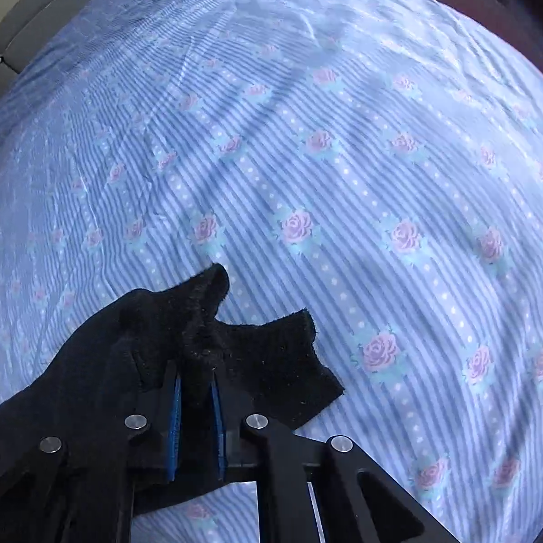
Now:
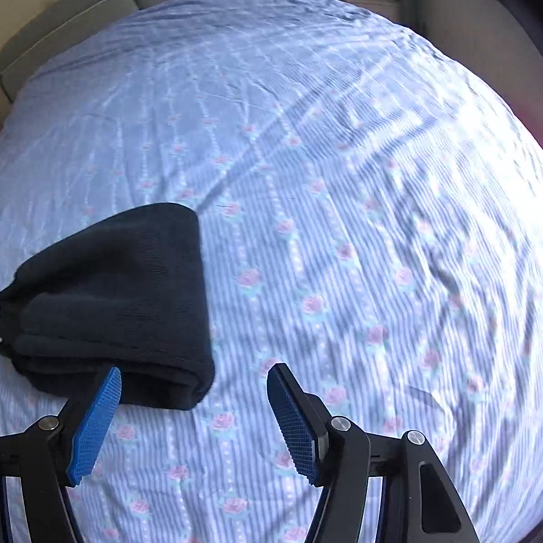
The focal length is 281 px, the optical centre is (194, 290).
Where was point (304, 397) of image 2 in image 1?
on the gripper
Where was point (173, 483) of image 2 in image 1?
out of view
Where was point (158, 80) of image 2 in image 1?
[13, 180]
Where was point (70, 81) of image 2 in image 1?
out of view
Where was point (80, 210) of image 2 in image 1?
out of view
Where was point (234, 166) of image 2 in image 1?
[50, 302]
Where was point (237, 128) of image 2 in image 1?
[51, 239]
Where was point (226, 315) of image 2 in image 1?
hidden
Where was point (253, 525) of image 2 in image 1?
out of view
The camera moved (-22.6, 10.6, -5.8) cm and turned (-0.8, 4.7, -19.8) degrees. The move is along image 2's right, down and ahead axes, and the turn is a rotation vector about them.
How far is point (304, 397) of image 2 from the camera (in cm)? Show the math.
Same point in image 1: it moves with the camera, so can't triangulate
Depth by eye ~ 8.4 cm
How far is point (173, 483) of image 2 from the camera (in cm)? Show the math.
Same point in image 1: out of view, so can't triangulate
Depth by eye ~ 22.8 cm
